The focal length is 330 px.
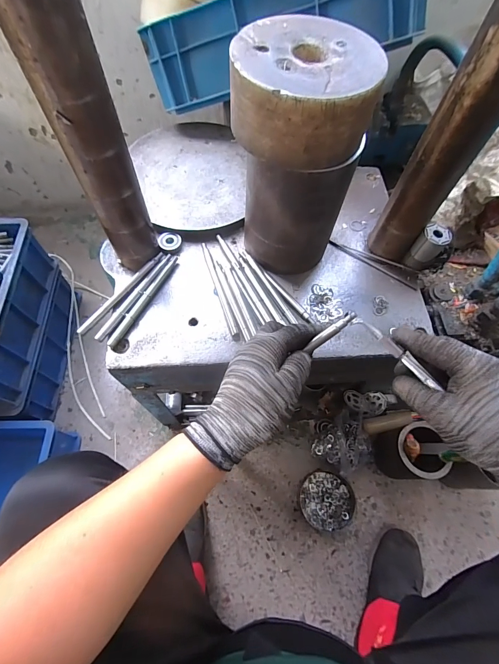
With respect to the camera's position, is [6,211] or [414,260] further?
[6,211]

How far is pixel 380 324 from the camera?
47.3cm

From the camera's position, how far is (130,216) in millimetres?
416

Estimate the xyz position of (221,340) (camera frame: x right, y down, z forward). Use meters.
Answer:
(-0.038, 0.012, 0.454)

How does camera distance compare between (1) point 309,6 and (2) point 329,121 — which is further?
(1) point 309,6

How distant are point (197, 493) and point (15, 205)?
1223mm

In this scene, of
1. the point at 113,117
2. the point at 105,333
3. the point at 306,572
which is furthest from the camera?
the point at 306,572

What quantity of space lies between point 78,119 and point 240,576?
2.728 feet

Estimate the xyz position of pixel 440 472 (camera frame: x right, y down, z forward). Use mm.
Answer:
(377, 279, 648)

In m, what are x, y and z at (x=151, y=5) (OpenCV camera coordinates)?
(-0.178, -0.591, 0.593)

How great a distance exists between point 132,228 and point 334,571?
2.586 ft

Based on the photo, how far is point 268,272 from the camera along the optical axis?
1.615 feet

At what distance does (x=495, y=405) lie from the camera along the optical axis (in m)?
0.269

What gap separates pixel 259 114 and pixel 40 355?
28.59 inches

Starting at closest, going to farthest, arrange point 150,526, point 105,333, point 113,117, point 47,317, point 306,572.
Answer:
point 150,526 → point 113,117 → point 105,333 → point 306,572 → point 47,317

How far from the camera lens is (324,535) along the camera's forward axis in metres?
0.734

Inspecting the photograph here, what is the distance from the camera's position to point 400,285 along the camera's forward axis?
19.71 inches

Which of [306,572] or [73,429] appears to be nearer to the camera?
[306,572]

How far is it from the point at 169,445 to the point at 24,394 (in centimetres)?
58.1

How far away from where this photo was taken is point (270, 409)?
0.287 m

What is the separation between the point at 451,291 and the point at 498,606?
45.9cm

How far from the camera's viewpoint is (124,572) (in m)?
0.264

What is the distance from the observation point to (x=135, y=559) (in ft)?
0.882
